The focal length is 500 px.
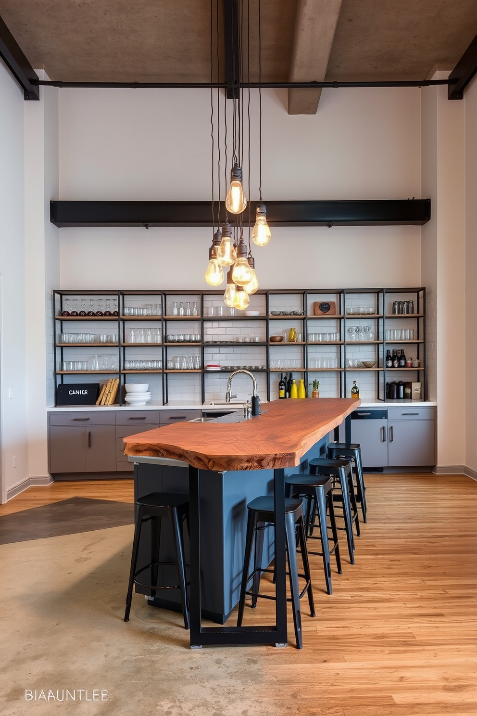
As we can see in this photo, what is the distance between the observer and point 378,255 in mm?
7117

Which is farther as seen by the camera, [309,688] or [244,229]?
[244,229]

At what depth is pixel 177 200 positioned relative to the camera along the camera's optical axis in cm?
704

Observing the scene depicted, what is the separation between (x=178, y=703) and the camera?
218 cm

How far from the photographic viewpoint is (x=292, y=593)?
2572 millimetres

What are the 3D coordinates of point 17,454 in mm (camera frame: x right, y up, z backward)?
(-2604, -1134, -5934)

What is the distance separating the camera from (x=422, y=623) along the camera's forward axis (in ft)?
9.36

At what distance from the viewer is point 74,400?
653 cm

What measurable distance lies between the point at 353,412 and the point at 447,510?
1.76 metres

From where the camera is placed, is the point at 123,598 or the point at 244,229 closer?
the point at 123,598

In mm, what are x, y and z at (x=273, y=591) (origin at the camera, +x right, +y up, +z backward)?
(229, -1533, -3312)

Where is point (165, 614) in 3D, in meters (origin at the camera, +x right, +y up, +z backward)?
(-0.43, -1.53, -3.00)

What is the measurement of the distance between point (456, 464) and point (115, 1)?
6.67 m

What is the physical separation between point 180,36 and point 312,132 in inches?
85.8

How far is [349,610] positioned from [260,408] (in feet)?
6.49

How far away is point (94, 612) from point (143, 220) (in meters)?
4.79

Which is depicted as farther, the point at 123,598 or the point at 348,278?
the point at 348,278

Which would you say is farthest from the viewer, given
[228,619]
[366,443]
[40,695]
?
[366,443]

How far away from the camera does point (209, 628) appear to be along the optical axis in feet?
8.66

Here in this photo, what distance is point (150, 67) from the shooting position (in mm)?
6523

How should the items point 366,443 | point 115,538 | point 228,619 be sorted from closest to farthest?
point 228,619 < point 115,538 < point 366,443

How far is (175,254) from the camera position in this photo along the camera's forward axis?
709cm

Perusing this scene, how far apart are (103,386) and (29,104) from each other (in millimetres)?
3696
